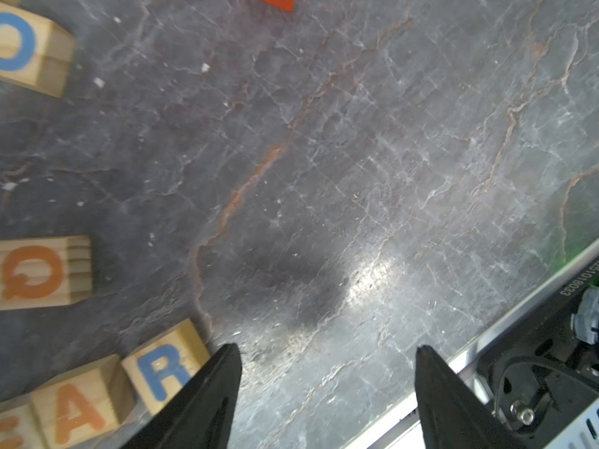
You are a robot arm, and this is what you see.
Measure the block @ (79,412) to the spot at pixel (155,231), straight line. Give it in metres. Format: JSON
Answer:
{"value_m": 0.085}
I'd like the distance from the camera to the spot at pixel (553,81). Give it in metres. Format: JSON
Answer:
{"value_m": 0.154}
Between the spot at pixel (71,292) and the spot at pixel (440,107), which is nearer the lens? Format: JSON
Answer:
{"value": "spot at pixel (71,292)"}
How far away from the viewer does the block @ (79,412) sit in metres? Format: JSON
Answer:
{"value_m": 0.133}
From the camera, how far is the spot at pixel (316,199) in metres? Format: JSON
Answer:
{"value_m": 0.148}
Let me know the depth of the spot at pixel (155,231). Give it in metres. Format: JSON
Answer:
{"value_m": 0.143}
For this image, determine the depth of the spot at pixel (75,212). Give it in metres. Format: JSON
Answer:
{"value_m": 0.141}
